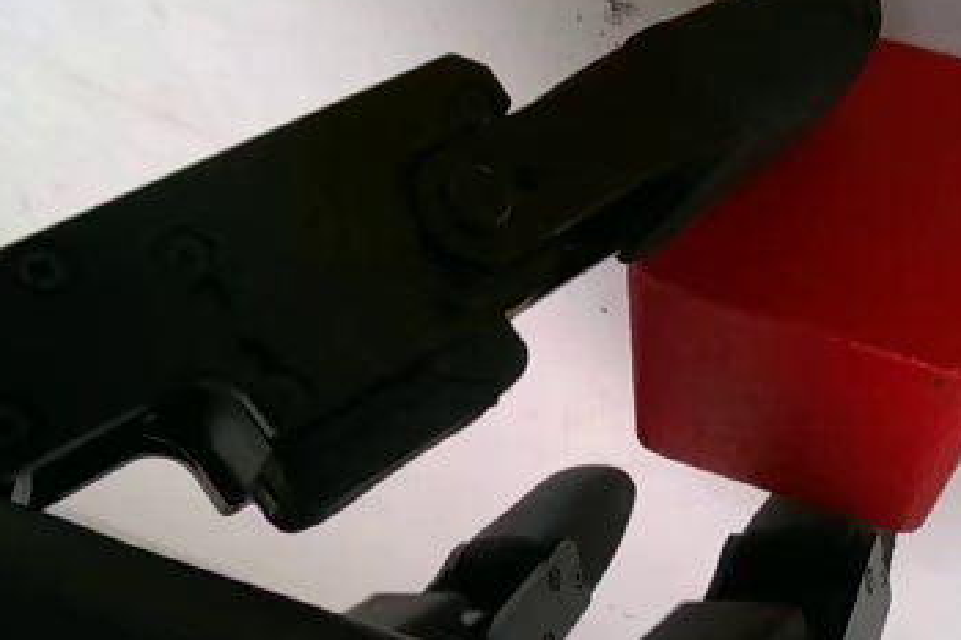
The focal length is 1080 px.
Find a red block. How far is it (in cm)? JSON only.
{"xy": [869, 278], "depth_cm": 12.2}
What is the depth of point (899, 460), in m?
0.132
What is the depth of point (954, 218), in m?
0.128
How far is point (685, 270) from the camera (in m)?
0.122
